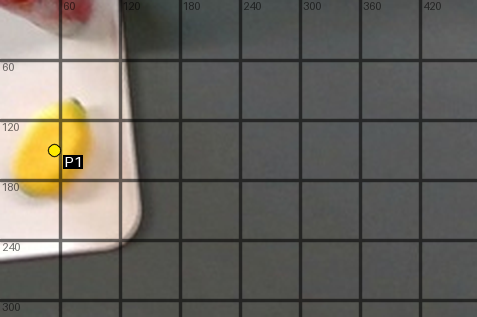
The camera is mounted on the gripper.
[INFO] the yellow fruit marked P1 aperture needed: 5.4 centimetres
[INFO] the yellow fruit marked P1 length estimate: 8.7 centimetres
